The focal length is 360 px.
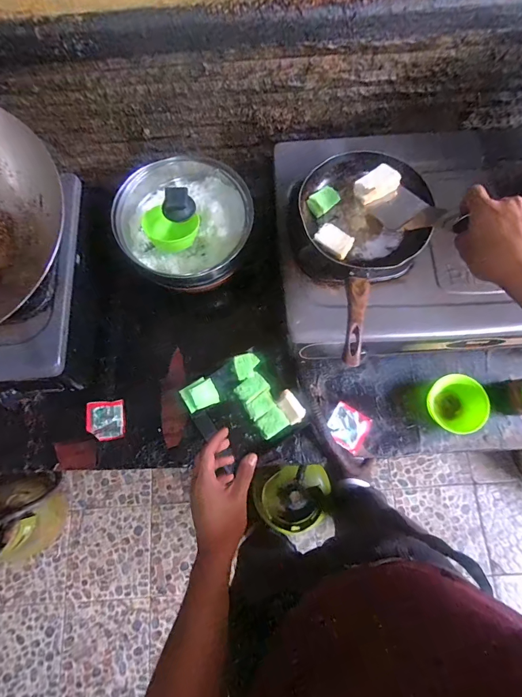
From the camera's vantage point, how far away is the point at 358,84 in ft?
2.172

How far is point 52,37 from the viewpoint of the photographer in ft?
1.877

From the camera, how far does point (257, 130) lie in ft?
2.504

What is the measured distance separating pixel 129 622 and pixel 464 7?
1776 millimetres

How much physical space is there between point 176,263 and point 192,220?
0.315ft

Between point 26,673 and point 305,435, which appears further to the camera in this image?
point 26,673

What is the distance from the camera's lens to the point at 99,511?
1.302 metres

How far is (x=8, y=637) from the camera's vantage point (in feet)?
3.943

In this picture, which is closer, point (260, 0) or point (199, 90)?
point (260, 0)

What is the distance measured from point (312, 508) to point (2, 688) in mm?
1213

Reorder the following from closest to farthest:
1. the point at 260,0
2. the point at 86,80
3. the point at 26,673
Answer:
the point at 260,0, the point at 86,80, the point at 26,673

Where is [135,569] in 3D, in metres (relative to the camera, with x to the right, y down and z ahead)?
(-0.440, 0.774, 1.254)

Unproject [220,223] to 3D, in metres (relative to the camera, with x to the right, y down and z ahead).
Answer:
(-0.085, -0.261, 0.744)

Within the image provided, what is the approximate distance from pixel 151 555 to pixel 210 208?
118.0 cm

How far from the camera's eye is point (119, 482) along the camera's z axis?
1.315 m

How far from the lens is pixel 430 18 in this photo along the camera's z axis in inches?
22.19

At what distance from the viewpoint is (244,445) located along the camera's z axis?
2.374ft

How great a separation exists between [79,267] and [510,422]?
3.004 feet

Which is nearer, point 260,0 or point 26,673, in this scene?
point 260,0

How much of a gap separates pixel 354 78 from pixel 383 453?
2.326 feet

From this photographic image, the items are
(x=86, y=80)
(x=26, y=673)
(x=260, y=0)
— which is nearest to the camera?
(x=260, y=0)

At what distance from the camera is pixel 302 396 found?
722 millimetres

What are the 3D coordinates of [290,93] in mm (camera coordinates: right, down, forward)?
(56, -488, 683)
